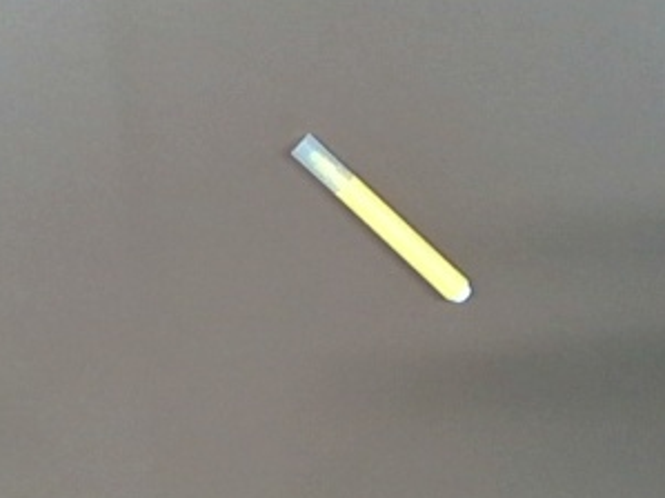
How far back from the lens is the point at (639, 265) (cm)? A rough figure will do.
About 53 centimetres.
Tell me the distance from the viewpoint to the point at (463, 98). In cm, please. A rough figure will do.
Roughly 50 centimetres from the viewpoint.
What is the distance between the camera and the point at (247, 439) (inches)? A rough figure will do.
Roughly 21 inches.
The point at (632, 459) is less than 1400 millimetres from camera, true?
yes
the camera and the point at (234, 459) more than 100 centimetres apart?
no
